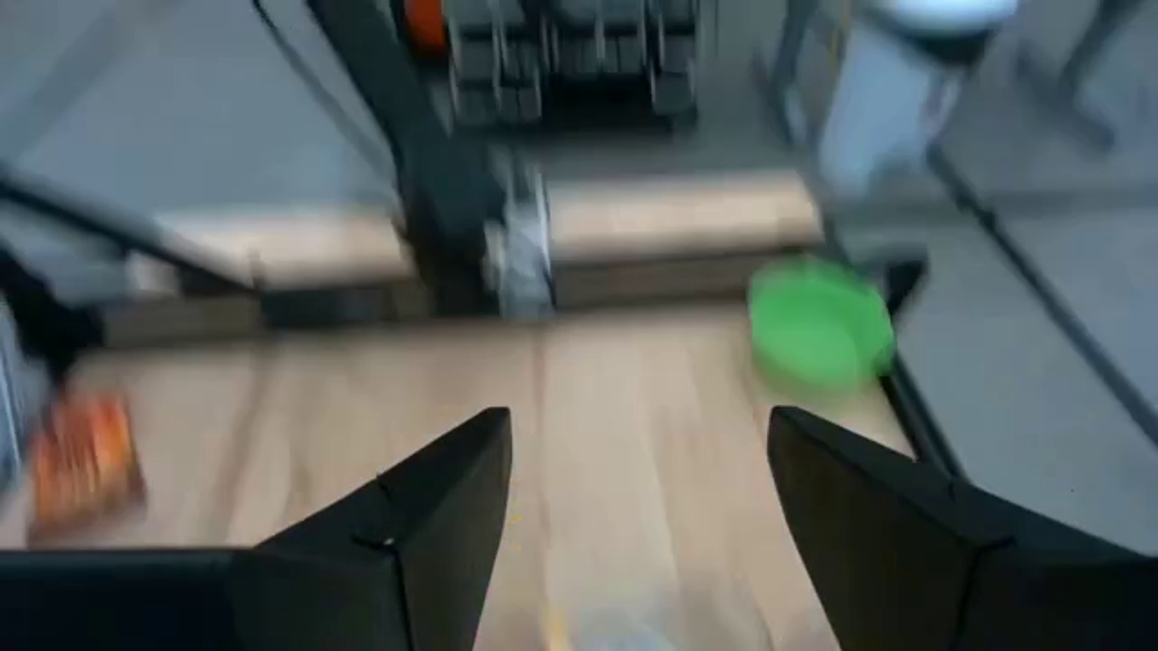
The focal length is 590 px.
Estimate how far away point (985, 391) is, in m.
1.49
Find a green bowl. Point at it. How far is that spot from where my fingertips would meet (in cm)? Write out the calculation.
Where the fingertips would meet: at (638, 428), depth ≈ 10.9 cm
Green bowl: at (822, 324), depth ≈ 53.6 cm
Forward = object depth − fingertip depth = 53.6 − 10.9 = 42.7 cm
Right of the fingertips ≈ 21.0 cm
Down from the fingertips ≈ -2.2 cm
Distance = √(forward² + right² + down²) = √(42.7² + 21.0² + (-2.2)²) = 47.6 cm
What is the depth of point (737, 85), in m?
2.45
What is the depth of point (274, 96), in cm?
241.2
